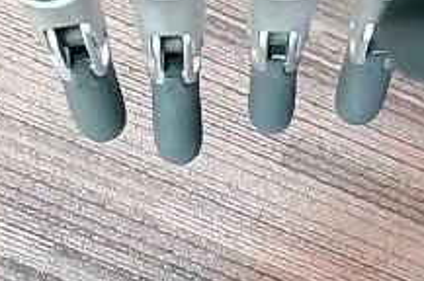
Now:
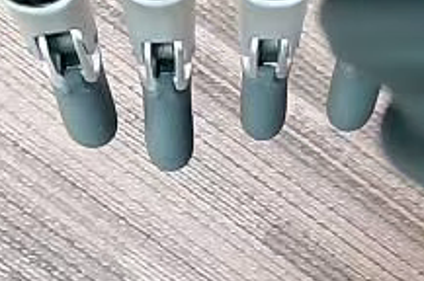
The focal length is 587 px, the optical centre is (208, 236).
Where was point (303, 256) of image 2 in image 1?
[323, 168]
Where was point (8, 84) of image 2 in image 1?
[2, 66]
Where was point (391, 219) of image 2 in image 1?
[403, 111]
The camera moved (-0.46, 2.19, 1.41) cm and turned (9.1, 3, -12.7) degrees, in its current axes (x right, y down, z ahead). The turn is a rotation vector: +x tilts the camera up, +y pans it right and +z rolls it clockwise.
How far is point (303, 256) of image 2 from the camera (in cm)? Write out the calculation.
In image 1: (323, 168)
Lens distortion: small
Without the rotation = (323, 168) rotated by (-9.1, -3, 12.7) degrees = (293, 284)
Disparity in y = 284 - 256 = 28 px
Pixels from centre = 284 - 236 = 48 px
Depth = (focal length * move down - pixels from centre * move ahead) / disparity = (587 * 2.19 - 48 * 1.41) / 28 = (1285.53 - 67.68) / 28 = 1217.85 / 28 = 43.5 cm
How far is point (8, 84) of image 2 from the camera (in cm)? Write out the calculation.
In image 1: (2, 66)
Lens distortion: small
Without the rotation = (2, 66) rotated by (-9.1, -3, 12.7) degrees = (7, 118)
Disparity in y = 118 - 84 = 34 px
Pixels from centre = 118 - 236 = -118 px
Depth = (focal length * move down - pixels from centre * move ahead) / disparity = (587 * 2.19 - (-118) * 1.41) / 34 = (1285.53 - (-166.38)) / 34 = 1451.91 / 34 = 42.7 cm
